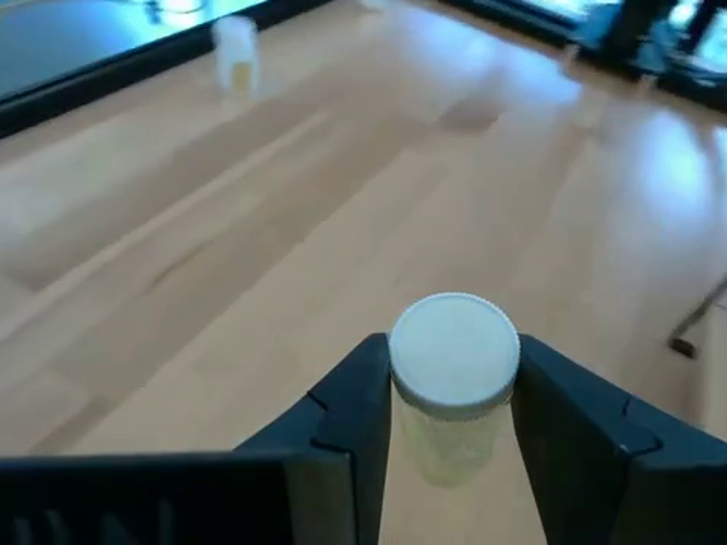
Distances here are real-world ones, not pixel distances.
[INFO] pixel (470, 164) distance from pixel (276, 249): 21 centimeters
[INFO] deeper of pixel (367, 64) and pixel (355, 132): Pixel (367, 64)
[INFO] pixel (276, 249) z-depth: 35 centimeters
